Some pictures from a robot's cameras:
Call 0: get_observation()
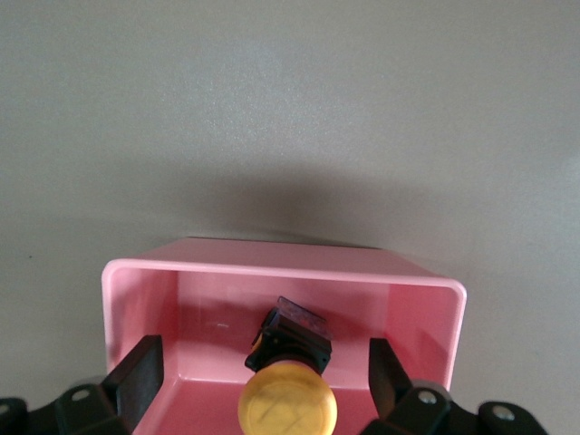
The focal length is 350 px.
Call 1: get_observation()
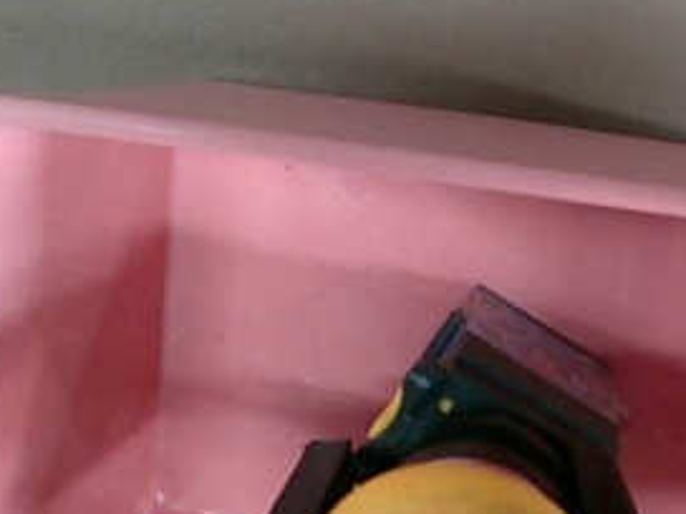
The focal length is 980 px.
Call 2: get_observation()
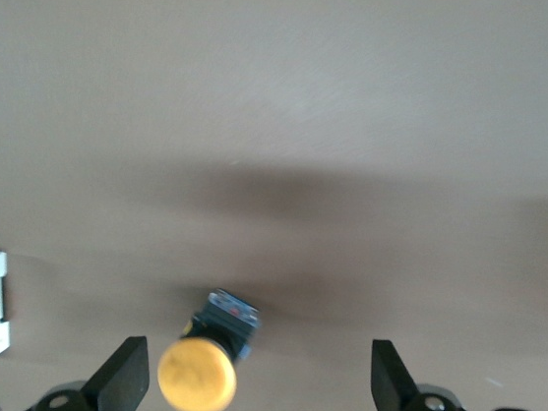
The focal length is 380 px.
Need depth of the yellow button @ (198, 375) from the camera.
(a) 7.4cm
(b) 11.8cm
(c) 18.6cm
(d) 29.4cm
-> c
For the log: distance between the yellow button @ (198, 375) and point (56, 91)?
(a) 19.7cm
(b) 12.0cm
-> a
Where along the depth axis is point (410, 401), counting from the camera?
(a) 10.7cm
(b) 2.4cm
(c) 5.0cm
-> a
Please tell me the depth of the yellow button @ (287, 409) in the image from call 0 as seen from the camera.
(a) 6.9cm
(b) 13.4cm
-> b
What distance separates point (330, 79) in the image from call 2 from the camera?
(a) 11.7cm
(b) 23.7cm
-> b
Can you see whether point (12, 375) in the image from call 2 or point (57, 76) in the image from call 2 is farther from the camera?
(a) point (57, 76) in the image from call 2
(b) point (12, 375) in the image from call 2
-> b
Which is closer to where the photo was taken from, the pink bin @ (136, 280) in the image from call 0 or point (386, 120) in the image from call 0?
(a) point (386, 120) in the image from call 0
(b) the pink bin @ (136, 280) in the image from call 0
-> b
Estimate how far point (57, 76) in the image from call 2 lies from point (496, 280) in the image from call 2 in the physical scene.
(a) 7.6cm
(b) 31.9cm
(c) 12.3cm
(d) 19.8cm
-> b
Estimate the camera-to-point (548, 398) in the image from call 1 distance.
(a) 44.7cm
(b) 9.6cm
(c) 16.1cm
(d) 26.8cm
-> c
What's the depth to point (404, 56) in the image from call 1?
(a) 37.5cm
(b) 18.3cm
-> b
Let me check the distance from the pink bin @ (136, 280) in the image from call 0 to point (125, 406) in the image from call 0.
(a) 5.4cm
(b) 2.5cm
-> a
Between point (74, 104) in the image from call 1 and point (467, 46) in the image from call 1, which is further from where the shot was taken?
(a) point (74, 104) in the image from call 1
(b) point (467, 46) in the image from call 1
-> b
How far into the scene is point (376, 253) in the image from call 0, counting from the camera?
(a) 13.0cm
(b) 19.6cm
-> b
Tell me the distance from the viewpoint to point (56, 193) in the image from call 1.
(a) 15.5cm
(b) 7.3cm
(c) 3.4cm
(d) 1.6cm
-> a
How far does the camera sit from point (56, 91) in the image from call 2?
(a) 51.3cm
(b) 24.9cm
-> b
